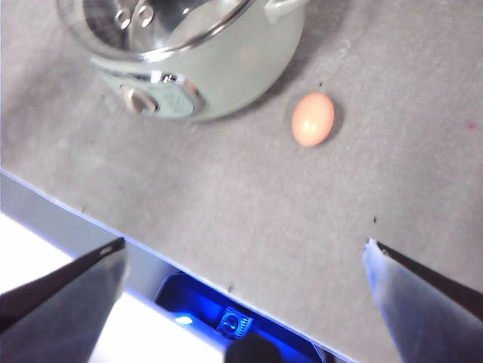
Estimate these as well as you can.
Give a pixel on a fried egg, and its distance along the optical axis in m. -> I can't answer that: there isn't a fried egg in the photo.
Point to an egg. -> (313,118)
